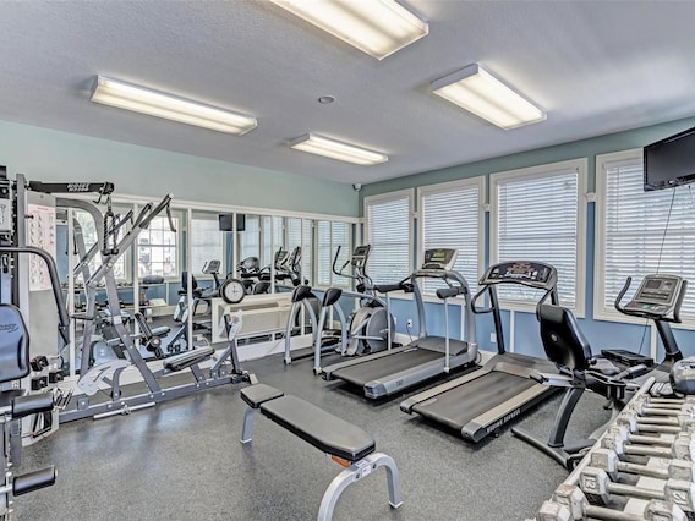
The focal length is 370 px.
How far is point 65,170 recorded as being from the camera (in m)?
3.97

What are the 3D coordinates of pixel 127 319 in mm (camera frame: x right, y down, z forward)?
(-2560, 691, 4277)

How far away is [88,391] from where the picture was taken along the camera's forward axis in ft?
10.8

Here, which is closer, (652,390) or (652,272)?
(652,390)

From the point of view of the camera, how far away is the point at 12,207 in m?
2.76

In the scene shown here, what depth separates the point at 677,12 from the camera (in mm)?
2077

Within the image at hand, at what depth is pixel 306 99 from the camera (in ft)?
10.3

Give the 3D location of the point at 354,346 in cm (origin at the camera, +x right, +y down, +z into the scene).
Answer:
(9, 123, 531)

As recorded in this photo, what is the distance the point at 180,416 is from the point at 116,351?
171cm

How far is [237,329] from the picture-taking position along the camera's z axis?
166 inches

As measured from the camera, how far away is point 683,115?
3.63 m

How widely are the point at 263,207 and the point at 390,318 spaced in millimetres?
2607

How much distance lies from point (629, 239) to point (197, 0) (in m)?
4.53

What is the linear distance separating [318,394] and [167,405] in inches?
60.1

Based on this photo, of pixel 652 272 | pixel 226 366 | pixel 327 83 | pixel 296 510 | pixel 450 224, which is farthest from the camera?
pixel 450 224

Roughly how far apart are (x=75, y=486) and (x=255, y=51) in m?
3.05

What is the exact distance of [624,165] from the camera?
406 centimetres

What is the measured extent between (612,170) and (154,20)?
4525 mm

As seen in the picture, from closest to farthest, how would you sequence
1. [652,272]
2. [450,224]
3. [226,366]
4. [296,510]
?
1. [296,510]
2. [652,272]
3. [226,366]
4. [450,224]

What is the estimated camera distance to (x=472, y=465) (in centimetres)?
266

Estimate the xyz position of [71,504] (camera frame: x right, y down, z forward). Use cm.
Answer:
(-166, 147, 220)

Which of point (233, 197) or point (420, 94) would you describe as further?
point (233, 197)

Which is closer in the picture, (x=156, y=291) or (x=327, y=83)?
(x=327, y=83)
